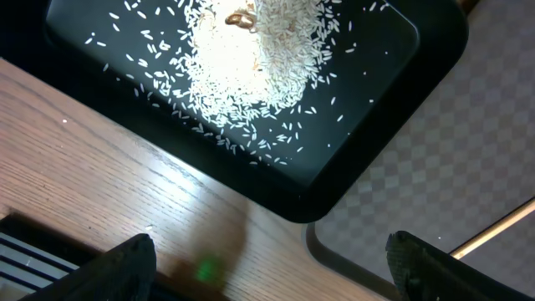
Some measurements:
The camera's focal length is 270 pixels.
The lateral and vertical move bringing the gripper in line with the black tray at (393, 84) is 0.100 m to the right and 0.025 m up.
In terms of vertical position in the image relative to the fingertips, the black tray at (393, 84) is further up.
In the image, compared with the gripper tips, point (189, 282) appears lower.
